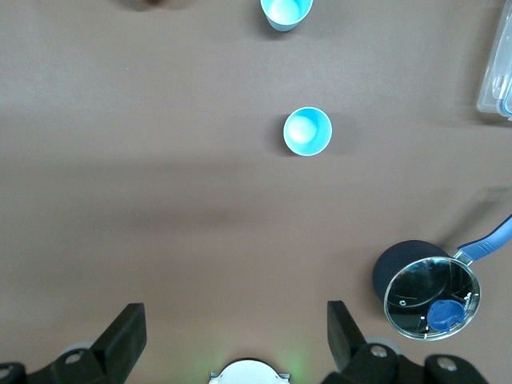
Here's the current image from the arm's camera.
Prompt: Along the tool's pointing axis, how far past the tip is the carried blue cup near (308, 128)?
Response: 407 mm.

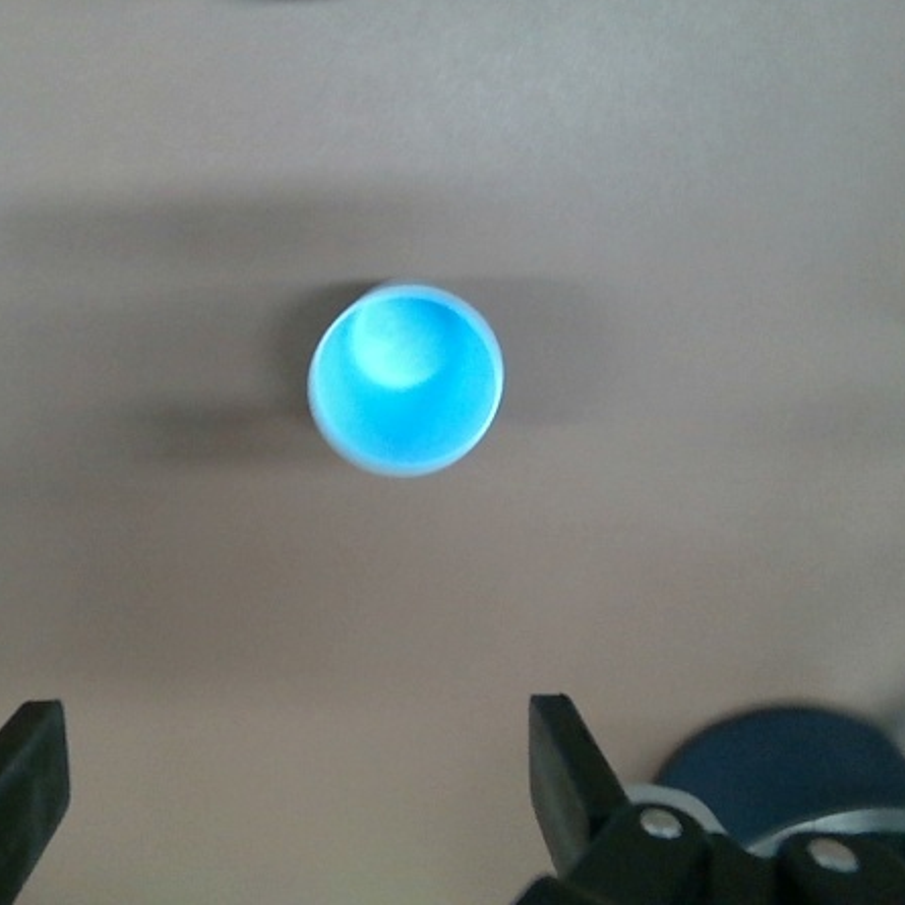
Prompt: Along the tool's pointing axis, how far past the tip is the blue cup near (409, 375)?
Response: 233 mm.

